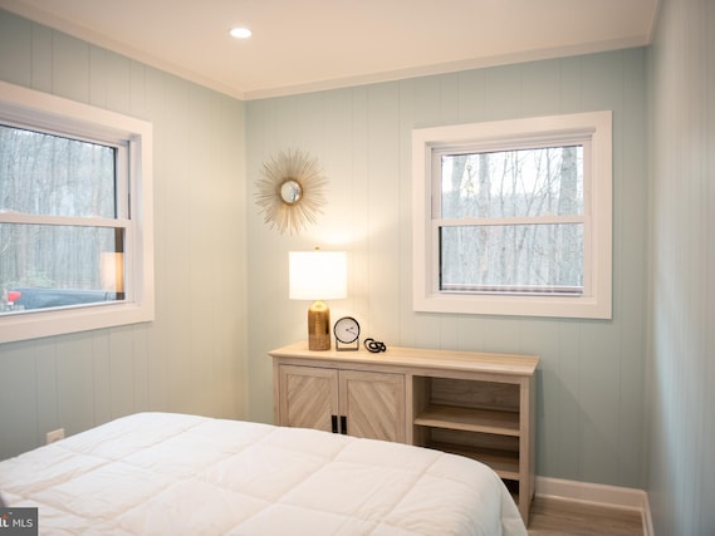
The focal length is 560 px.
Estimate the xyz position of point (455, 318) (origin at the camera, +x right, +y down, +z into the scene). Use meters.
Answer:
(0.62, 0.32, 3.54)

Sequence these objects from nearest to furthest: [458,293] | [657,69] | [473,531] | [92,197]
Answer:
[473,531]
[657,69]
[92,197]
[458,293]

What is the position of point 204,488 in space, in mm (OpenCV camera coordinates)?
(-482, 696, 1763)

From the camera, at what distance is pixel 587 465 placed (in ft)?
10.7

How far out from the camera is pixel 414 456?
2049 mm

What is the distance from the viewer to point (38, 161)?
2.79 m

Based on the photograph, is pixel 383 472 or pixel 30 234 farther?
pixel 30 234

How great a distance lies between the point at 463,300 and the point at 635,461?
130cm

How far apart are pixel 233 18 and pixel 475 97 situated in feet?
4.97

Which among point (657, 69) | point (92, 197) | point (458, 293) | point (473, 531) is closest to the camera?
point (473, 531)

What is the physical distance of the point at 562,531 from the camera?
115 inches

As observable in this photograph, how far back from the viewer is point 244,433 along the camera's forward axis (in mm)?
2270

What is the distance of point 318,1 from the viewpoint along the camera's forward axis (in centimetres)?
261

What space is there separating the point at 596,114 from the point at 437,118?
0.92 meters

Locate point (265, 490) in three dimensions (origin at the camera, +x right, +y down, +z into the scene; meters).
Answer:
(-0.29, 0.70, 1.76)

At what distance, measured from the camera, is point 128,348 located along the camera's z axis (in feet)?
10.4

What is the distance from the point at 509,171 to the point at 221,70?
194 cm

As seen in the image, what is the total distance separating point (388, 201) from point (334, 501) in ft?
7.70

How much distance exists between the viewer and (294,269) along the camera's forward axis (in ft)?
11.6

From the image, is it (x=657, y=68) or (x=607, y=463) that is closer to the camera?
(x=657, y=68)

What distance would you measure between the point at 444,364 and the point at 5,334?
7.05ft

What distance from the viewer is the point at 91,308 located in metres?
3.03
